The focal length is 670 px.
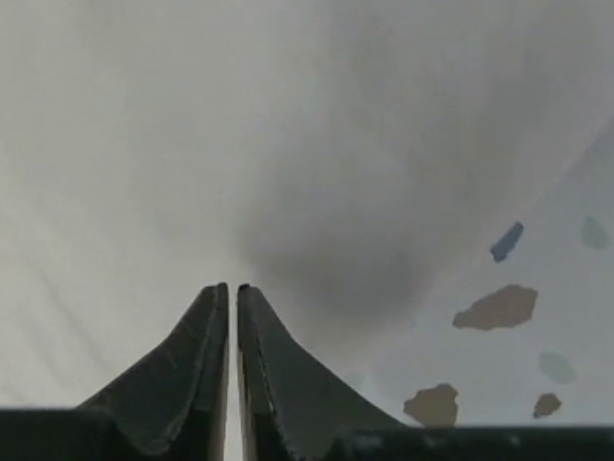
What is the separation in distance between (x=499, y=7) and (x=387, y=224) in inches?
2.08

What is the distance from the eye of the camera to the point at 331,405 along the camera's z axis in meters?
0.084

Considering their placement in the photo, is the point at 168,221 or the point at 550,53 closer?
the point at 550,53

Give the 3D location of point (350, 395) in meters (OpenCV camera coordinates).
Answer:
(0.005, 0.021, 0.088)

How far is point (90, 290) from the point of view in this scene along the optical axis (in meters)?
0.185

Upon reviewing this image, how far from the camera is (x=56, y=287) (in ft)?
0.609

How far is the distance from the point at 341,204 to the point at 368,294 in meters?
0.028

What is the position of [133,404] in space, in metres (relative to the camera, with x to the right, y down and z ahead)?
(-0.021, 0.021, 0.080)

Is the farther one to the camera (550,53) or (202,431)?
(550,53)

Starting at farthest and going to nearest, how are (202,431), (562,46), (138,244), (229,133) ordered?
(138,244), (229,133), (562,46), (202,431)

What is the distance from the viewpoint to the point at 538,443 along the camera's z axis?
3.4cm

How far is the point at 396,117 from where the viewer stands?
0.138 meters

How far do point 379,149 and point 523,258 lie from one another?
0.137 feet

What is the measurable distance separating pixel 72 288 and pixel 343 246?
81mm

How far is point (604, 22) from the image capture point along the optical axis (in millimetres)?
121

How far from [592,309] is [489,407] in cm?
4.3

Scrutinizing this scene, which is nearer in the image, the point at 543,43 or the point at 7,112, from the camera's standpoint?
the point at 543,43

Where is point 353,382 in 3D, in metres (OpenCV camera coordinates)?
(0.013, 0.042, 0.189)

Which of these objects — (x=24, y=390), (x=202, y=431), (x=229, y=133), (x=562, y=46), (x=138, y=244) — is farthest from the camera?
(x=24, y=390)

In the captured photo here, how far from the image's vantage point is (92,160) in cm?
15.9

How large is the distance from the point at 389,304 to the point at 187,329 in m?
0.070

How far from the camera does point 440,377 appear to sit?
0.182 metres

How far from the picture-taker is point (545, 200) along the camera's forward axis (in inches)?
5.68
